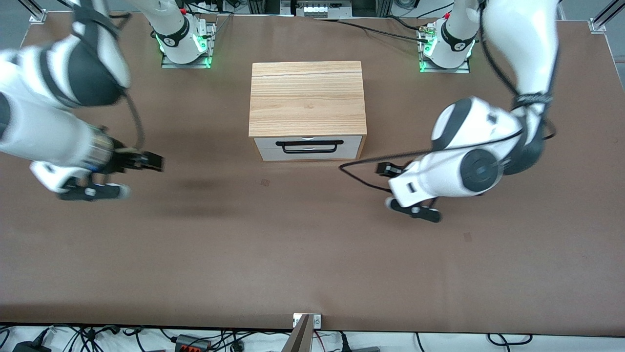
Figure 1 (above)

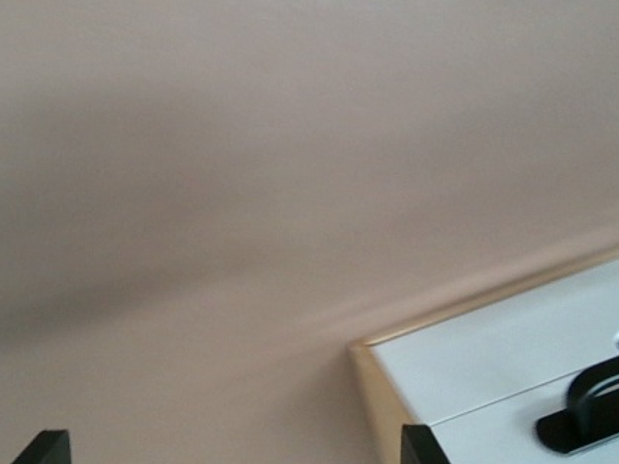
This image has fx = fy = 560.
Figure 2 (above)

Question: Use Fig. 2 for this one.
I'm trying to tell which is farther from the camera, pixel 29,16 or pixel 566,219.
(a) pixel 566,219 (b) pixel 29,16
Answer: (a)

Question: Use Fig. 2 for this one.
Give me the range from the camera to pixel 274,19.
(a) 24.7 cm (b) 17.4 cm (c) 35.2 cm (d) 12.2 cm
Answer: (c)

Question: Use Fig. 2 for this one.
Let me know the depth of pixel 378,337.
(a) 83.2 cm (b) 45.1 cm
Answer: (b)

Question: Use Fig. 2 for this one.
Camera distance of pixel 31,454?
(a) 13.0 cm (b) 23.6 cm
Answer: (a)

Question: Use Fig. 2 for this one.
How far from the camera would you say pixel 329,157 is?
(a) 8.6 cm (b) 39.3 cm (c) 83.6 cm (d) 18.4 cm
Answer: (b)

